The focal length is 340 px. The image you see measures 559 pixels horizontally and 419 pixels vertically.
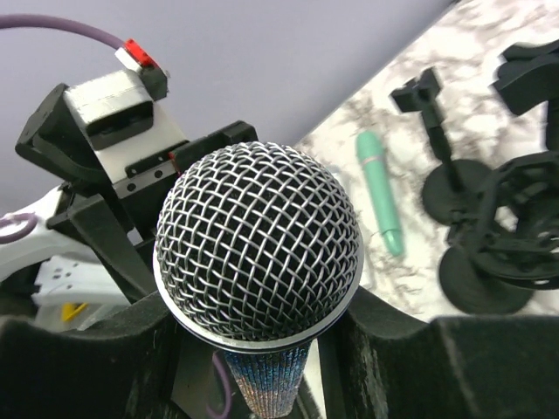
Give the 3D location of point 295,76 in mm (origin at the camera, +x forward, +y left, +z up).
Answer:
(709, -29, 280)

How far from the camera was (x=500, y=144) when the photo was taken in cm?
50.7

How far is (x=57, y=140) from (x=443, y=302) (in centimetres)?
46.2

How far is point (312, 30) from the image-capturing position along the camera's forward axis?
661 mm

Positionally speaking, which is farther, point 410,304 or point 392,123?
point 392,123

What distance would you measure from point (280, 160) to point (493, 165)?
52.5 centimetres

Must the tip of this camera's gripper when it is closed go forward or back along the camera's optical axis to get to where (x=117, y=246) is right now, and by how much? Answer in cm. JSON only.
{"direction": "forward", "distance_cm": 6.0}

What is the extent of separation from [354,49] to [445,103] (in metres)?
0.239

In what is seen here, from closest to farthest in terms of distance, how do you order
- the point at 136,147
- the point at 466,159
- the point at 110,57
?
the point at 136,147 → the point at 466,159 → the point at 110,57

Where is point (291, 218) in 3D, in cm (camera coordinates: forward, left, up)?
(7.2, -0.2, -0.2)

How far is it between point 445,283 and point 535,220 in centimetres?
19.4

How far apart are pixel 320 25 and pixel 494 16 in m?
0.317

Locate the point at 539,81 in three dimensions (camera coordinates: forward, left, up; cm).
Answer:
(28.2, -21.4, 10.8)

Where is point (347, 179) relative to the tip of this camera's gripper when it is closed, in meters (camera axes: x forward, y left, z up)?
(0.492, -0.128, 0.079)

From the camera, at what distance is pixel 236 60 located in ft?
2.110

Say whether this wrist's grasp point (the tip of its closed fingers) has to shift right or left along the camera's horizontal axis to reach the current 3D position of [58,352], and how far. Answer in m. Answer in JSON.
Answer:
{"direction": "left", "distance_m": 0.019}

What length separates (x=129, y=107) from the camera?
194 millimetres

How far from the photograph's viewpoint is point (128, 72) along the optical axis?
0.198 m

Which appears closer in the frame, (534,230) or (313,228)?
(313,228)

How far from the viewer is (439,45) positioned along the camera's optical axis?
660mm

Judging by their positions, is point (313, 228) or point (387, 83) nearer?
point (313, 228)

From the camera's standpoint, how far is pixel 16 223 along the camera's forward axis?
364 millimetres

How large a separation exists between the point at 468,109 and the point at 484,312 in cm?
33.3

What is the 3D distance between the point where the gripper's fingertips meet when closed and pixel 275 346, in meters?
0.073

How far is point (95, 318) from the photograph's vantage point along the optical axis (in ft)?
2.260

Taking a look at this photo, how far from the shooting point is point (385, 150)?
0.620m

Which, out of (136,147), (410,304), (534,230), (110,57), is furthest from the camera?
(110,57)
